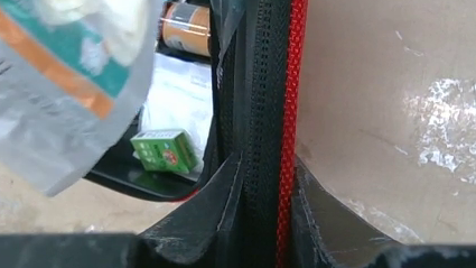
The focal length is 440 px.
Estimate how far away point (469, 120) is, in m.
0.354
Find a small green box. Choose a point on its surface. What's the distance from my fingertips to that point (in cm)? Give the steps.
Where the fingertips would meet: at (265, 162), depth ≈ 14.9 cm
Small green box: at (162, 149), depth ≈ 37.7 cm
Ahead = object depth − fingertip depth = 37.7 − 14.9 = 22.8 cm
Right of the fingertips ≈ -9.0 cm
Down from the fingertips ≈ 1.7 cm
Distance = √(ahead² + right² + down²) = √(22.8² + (-9.0)² + 1.7²) = 24.6 cm
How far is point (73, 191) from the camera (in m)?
0.470
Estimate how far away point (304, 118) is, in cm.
39.8
